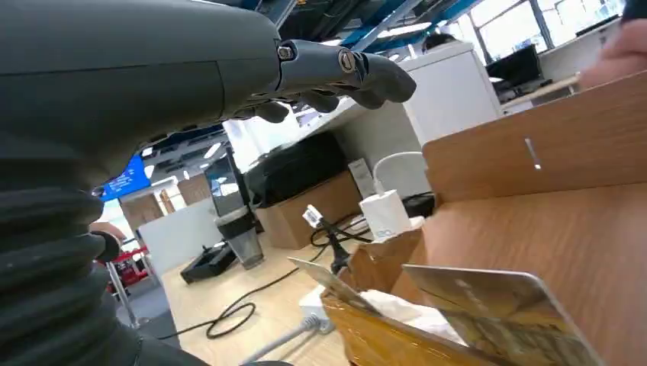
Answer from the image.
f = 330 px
Point [470, 122] sits 52.5 centimetres from the camera.
Point [470, 122] and point [390, 251] are 33.4 centimetres apart.
Measured from the camera, point [532, 156] is 23.0 centimetres away.
In camera coordinates, point [390, 251] has a depth of 28.8 centimetres.
